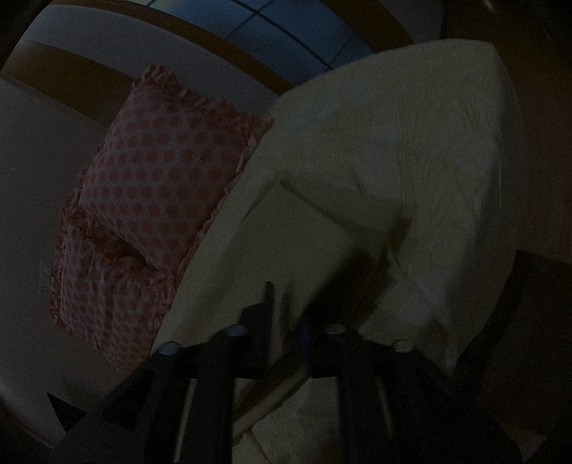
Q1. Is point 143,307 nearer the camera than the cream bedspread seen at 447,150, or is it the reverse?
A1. The cream bedspread seen at 447,150.

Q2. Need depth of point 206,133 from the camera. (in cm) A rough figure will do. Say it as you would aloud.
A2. Forty-one centimetres.

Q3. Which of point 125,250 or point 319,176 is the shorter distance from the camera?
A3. Point 319,176.

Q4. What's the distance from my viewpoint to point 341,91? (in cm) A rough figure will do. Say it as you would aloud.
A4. Twenty-three centimetres.

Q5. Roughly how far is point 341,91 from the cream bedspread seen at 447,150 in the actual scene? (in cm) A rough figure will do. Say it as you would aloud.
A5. Nineteen centimetres.

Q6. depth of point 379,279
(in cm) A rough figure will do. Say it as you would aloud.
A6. Ten centimetres.

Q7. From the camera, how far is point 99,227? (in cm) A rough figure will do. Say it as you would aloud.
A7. Forty-six centimetres.

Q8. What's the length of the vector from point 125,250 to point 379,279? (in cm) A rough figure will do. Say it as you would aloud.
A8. Sixty-eight centimetres.

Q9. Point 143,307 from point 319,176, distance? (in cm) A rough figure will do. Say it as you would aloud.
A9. Fifty-six centimetres.

